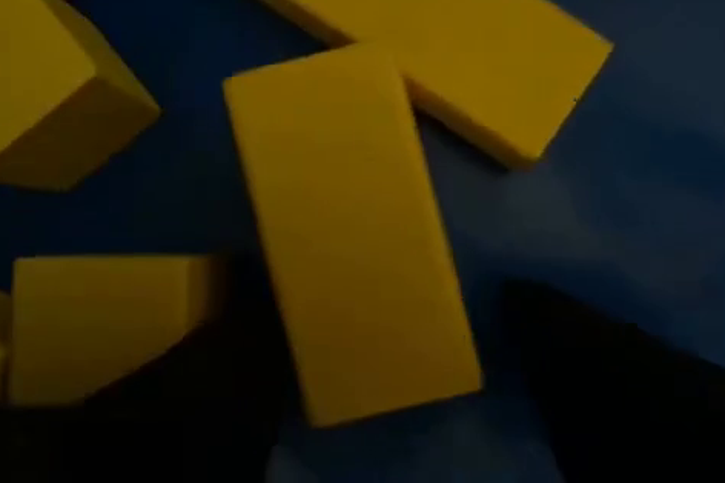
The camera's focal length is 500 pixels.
Q1. From this vantage point, how far off is the long yellow block near (106, 308)?
A1. 0.078 metres

Q2. How far to the side of the end effector does the long yellow block near (106, 308) lie?
A2. left 0.050 metres

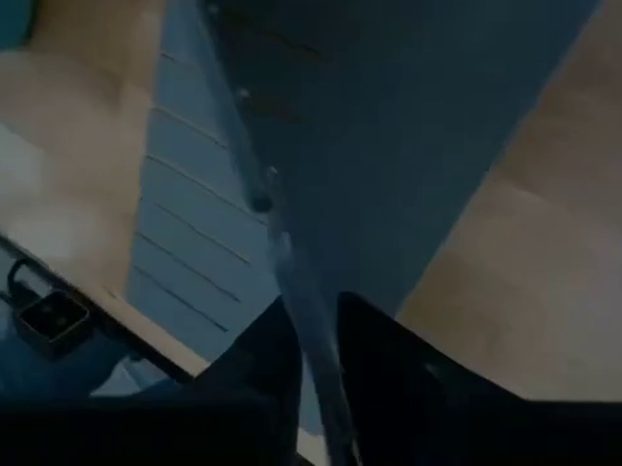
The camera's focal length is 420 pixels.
Q3. From this vantage point, how far off is the grey divider sheet near (201, 282)?
A3. 0.299 metres

Q4. How far to the side of the end effector does the grey divider sheet near (201, 282) lie?
A4. left 0.067 metres

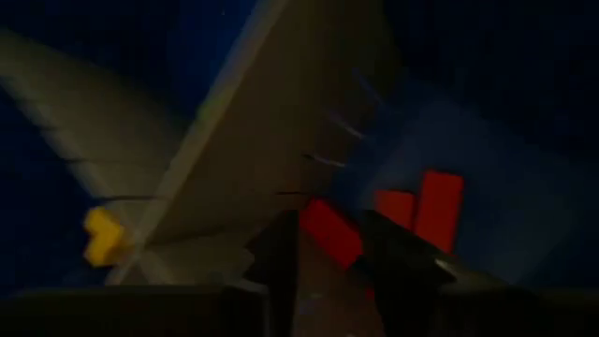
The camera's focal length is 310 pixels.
Q5. From this vantage point, how far off is the yellow block?
A5. 0.385 metres

Q6. How far to the side of the end effector does the yellow block lie?
A6. left 0.259 metres

